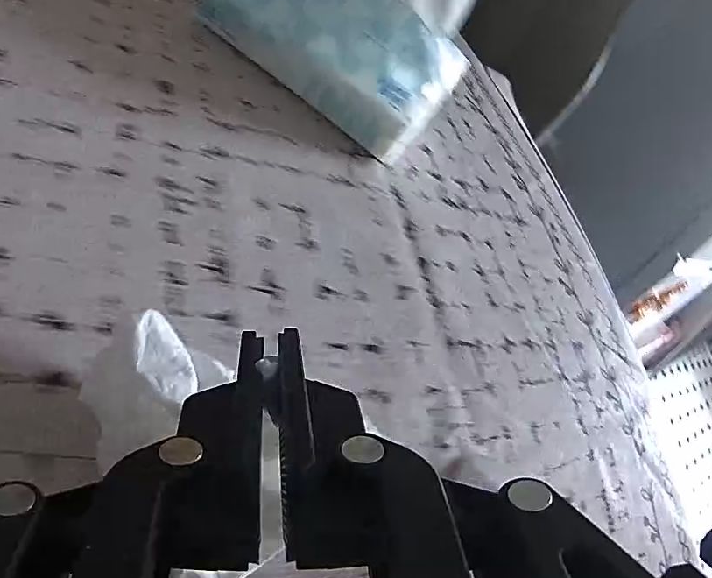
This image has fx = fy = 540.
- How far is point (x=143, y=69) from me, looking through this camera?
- That's 0.232 metres.
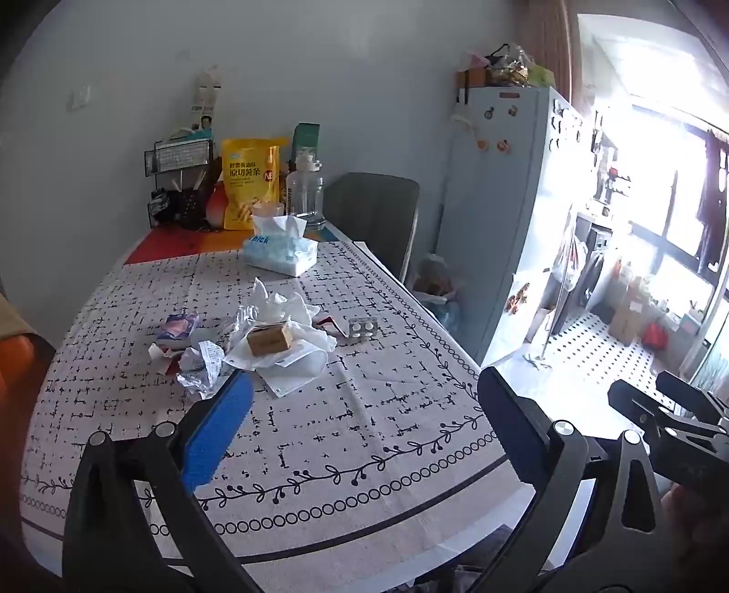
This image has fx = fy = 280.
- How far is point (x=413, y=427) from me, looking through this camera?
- That's 0.277 metres.
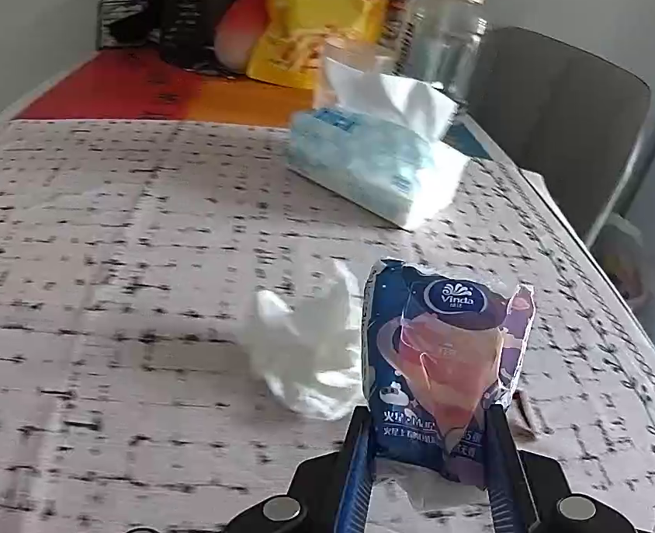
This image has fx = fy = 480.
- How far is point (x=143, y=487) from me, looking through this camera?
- That's 0.190 metres.
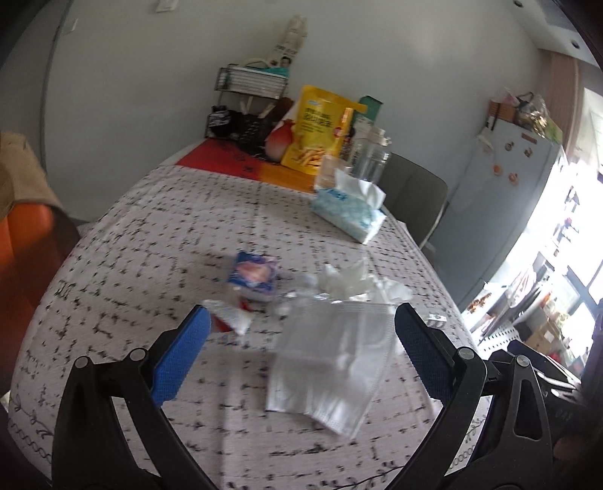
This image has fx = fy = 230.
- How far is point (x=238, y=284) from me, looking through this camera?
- That's 0.255 metres.
